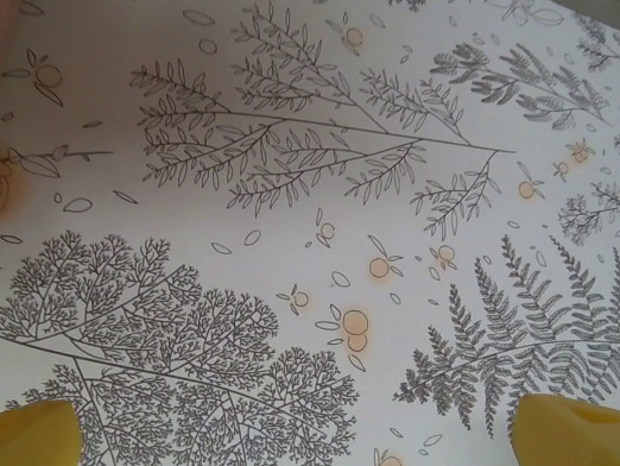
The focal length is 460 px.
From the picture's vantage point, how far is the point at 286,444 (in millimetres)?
166

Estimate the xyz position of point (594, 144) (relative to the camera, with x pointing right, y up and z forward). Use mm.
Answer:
(146, 45, 245)

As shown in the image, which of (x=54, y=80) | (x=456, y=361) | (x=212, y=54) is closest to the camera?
(x=54, y=80)

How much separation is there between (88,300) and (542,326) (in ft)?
0.641

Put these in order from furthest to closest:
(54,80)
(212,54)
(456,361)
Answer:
1. (456,361)
2. (212,54)
3. (54,80)

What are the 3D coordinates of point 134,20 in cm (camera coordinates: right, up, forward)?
(-6.2, 7.5, 16.3)

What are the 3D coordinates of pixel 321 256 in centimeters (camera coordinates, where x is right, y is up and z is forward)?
(0.4, -0.9, 18.0)

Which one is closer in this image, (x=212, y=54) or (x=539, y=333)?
(x=212, y=54)

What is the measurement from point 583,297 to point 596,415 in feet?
0.561

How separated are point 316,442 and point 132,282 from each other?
0.090 meters

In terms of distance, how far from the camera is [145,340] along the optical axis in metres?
0.152

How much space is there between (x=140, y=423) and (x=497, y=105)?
20.3cm

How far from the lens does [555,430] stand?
82mm

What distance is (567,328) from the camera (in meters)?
0.224

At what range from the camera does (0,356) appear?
0.135m

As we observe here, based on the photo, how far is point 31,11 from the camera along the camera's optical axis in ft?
0.492

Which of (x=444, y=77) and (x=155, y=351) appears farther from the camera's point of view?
(x=444, y=77)

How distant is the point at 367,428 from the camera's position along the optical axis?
0.587 feet

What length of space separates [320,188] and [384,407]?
9.0 centimetres

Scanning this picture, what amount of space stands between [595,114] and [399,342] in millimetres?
165

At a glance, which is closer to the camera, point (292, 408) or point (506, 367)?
point (292, 408)

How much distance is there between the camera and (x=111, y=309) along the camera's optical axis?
14.9 centimetres

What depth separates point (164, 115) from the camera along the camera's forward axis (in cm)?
16.3
